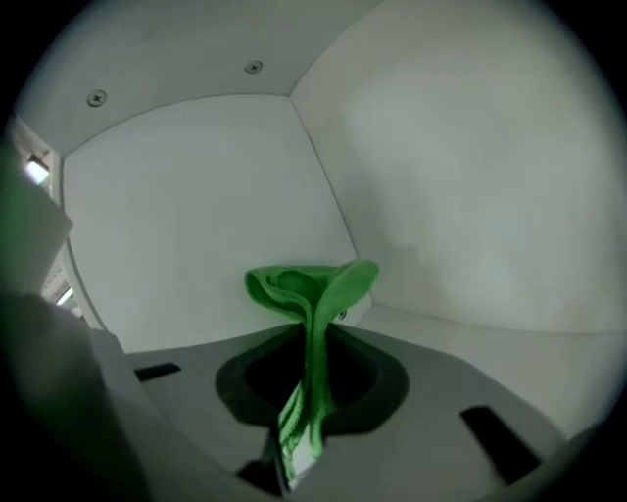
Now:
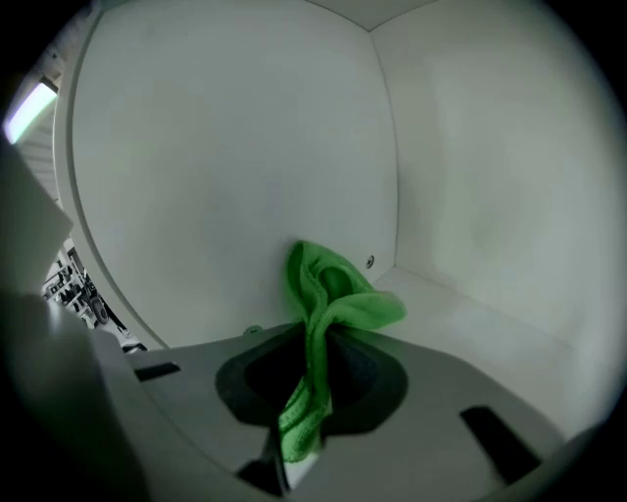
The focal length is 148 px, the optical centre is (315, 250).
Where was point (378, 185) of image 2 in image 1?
[326, 250]
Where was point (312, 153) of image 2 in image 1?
[251, 259]
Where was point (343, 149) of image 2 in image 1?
[279, 241]
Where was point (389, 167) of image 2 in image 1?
[333, 227]
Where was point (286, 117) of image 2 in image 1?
[222, 241]
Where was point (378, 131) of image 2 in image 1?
[312, 203]
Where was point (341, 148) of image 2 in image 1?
[276, 241]
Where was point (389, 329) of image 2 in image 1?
hidden
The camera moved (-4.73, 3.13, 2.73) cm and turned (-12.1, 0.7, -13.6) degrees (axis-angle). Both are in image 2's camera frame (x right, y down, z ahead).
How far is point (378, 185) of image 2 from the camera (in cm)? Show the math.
Same point in image 1: (326, 250)
Lens distortion: too large to triangulate
Estimated depth: about 13.0 cm
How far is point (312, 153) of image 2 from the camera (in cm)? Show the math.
Same point in image 1: (251, 259)
Lens distortion: too large to triangulate
Estimated depth: about 8.2 cm
